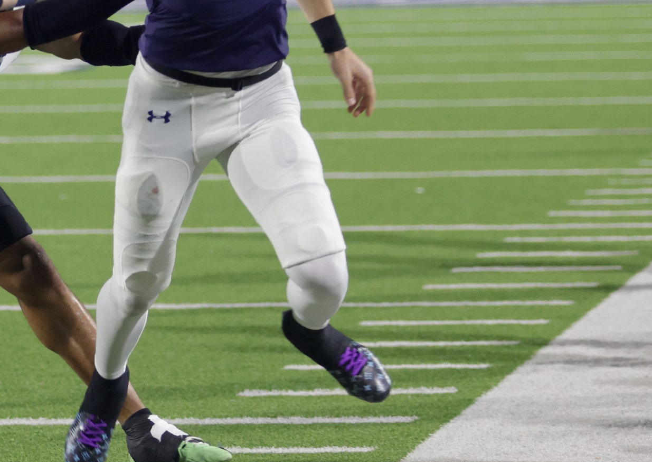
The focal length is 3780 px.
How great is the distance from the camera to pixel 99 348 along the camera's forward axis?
33.6 ft

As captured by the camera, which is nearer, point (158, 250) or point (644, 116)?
point (158, 250)

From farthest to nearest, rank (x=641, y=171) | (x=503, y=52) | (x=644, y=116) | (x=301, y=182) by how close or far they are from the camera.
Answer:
1. (x=503, y=52)
2. (x=644, y=116)
3. (x=641, y=171)
4. (x=301, y=182)

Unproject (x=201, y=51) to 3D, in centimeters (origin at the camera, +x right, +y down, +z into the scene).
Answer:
(-32, -47, 981)

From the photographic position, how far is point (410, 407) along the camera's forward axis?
38.9ft

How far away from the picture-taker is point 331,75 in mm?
35133

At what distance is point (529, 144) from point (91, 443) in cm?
1509

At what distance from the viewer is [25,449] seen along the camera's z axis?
11082 millimetres

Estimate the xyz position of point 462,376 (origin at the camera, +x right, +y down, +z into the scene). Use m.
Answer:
(0.46, 0.48, 12.67)

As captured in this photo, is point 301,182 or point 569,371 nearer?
point 301,182

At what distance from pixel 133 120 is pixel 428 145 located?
49.8 ft

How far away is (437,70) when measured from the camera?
3499 cm

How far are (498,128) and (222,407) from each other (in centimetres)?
1485

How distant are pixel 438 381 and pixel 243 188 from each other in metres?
2.58

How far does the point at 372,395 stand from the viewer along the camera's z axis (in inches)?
414

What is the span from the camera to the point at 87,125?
28189 mm

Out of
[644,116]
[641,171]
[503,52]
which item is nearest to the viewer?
[641,171]

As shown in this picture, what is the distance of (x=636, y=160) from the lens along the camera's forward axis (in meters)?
23.0

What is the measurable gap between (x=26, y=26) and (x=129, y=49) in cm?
117

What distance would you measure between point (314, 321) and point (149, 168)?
0.67 m

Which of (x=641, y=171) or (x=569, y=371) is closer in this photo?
(x=569, y=371)

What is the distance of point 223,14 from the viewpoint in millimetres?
9783

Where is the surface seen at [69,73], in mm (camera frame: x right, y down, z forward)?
(-2461, -1511, 36228)
